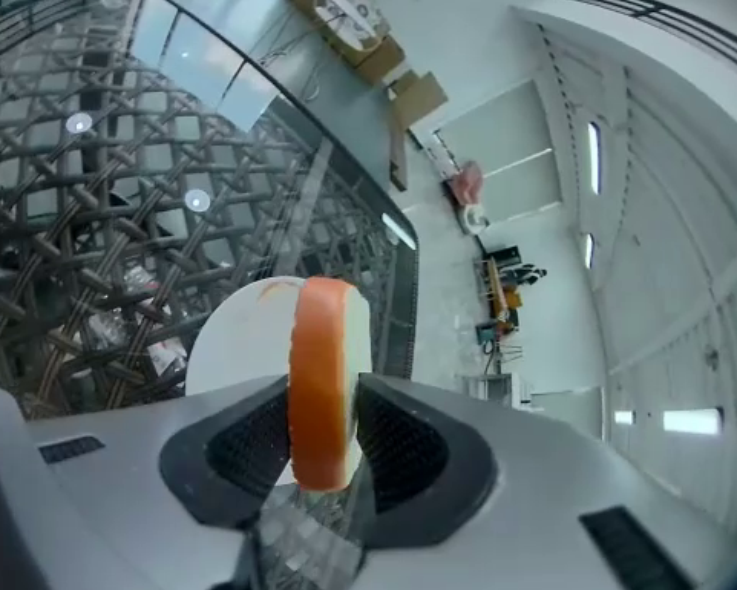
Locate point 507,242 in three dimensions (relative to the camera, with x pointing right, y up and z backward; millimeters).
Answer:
(4111, 1402, -6377)

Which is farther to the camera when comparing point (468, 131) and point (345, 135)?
point (468, 131)

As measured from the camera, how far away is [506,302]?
234.41 inches

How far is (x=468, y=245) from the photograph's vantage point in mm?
5421

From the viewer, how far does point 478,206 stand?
513.5 cm

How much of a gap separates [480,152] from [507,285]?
329.6 centimetres

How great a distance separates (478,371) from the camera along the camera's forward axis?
4277mm

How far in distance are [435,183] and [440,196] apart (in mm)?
337

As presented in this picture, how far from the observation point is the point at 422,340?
252.1 centimetres

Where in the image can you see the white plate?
(229, 331)

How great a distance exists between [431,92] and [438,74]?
0.335m

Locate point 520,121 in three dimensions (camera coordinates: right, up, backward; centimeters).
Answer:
(305.0, 310.1, -342.1)

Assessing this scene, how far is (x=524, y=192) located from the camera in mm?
5011

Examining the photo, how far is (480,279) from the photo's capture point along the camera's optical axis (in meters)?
5.733

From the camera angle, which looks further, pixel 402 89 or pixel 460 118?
pixel 460 118

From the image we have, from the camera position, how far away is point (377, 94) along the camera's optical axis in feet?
8.021

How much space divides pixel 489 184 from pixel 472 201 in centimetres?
83.2
